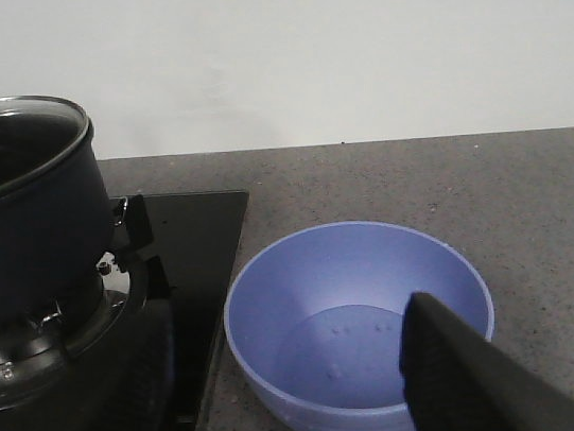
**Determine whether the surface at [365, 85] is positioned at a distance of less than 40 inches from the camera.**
yep

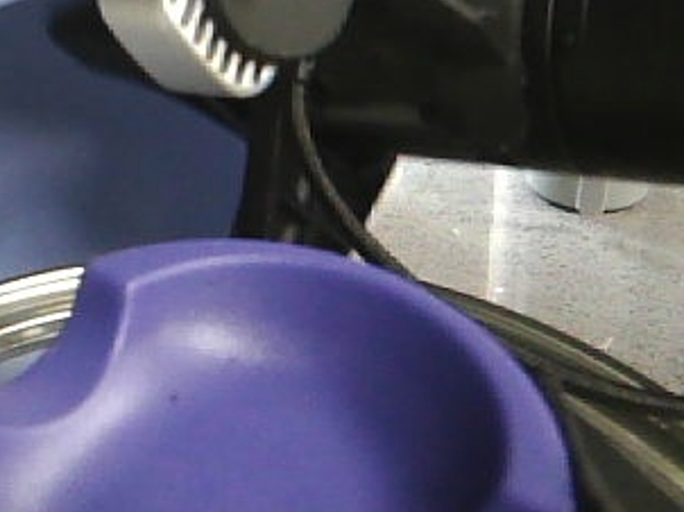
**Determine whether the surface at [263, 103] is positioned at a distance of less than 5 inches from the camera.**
nope

